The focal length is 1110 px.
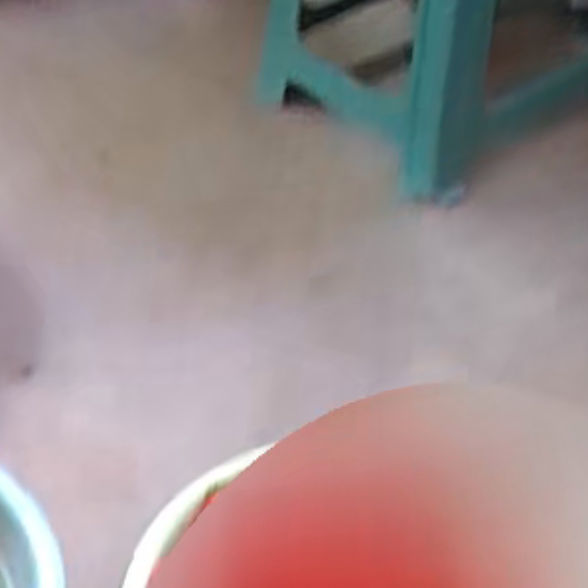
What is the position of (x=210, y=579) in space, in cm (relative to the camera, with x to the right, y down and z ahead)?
(-5.3, 17.9, 68.7)

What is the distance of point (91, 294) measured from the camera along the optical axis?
1.023 m

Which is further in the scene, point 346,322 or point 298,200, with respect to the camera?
point 298,200

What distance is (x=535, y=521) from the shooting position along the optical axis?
0.710 meters

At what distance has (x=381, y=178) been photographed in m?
1.117

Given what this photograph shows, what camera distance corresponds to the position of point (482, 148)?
1.108 meters

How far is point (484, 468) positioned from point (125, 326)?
38.1 cm

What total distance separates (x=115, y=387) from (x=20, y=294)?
18.0cm

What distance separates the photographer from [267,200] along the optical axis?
1.152 meters

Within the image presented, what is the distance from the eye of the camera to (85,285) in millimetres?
1042

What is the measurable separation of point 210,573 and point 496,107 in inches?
23.73

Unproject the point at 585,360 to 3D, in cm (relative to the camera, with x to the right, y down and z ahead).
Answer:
(23.1, 5.4, 90.7)

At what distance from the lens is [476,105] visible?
109.3 centimetres

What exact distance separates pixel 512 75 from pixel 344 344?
380 mm

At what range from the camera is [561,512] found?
0.727 m

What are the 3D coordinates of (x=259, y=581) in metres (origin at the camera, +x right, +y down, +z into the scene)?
(-0.022, 0.180, 0.685)

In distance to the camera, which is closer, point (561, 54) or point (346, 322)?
point (346, 322)

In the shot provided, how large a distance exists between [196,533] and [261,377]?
0.714 feet

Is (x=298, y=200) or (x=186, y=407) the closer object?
(x=186, y=407)

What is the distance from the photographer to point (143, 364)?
3.027 ft

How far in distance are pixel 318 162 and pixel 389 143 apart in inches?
2.88
